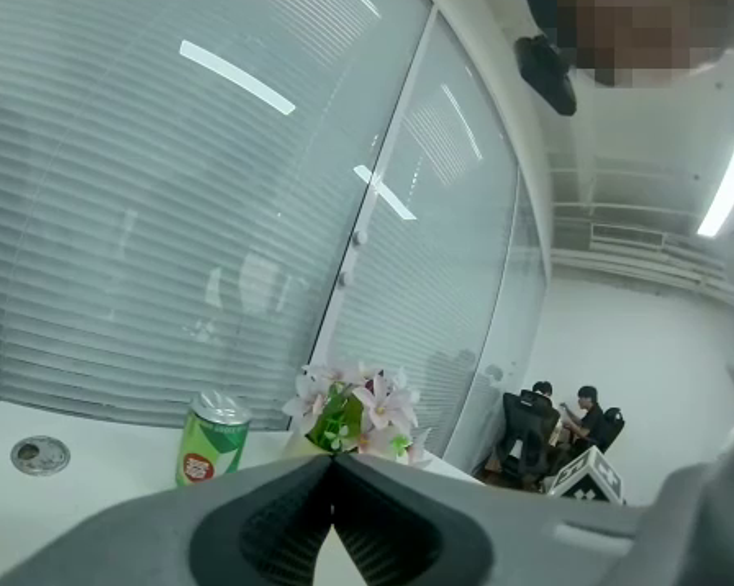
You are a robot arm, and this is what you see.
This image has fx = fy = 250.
The camera is separated from the spot at pixel 253,243 by 39.8 cm.
The camera is separated from the spot at pixel 262,328 by 42.0 cm.
The camera is separated from the spot at pixel 539,344 by 298.6 cm.
The camera is separated from the spot at pixel 235,151 by 36.0 cm.
The camera is separated from the spot at pixel 284,359 by 45.4 cm.
The camera is separated from the spot at pixel 539,400 by 180.0 cm.
The spot at pixel 321,449 lies at roughly 24.0 cm from the camera.
